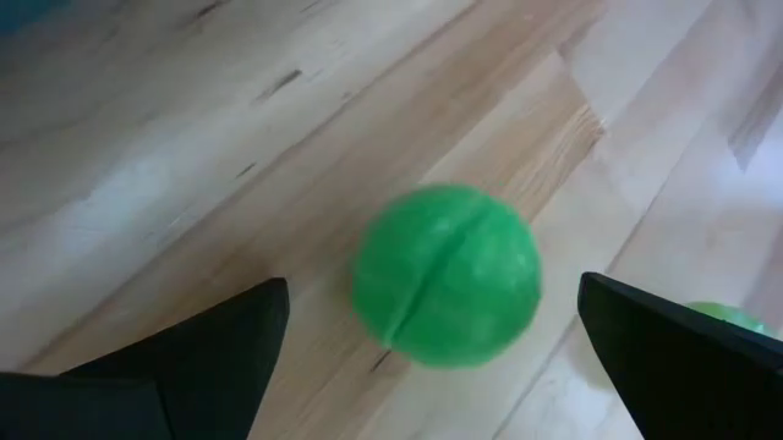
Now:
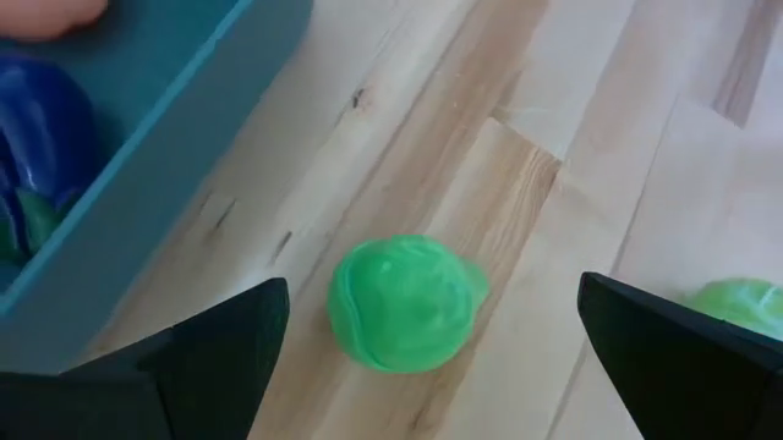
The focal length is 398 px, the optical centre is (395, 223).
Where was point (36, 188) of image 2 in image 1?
out of view
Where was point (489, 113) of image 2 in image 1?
[558, 45]
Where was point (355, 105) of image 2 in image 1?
out of view
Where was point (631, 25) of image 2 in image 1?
[695, 28]
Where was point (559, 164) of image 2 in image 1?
[602, 133]
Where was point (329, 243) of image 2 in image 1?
[345, 107]
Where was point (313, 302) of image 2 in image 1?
[303, 172]
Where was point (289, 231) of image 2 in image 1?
[297, 70]
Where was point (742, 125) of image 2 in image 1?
[743, 167]
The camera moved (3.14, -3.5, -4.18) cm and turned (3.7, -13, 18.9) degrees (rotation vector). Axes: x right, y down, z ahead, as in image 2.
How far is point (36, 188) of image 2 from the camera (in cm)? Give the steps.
Match in image 1: out of view, so can't triangulate
Estimated depth ≈ 13.0 cm
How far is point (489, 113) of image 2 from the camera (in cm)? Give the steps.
Match in image 1: (558, 45)
Lens distortion: small
Without the rotation = (558, 45) rotated by (-3.7, 13, -18.9) degrees = (595, -4)
Disparity in y = -4 - 113 = -117 px
Pixels from centre = -4 - 223 = -227 px
Depth = (focal length * move down - pixels from centre * move ahead) / disparity = (398 * (-3.5) - (-227) * (-4.18)) / (-117) = (-1393 - 948.86) / (-117) = -2341.86 / (-117) = 20.0 cm
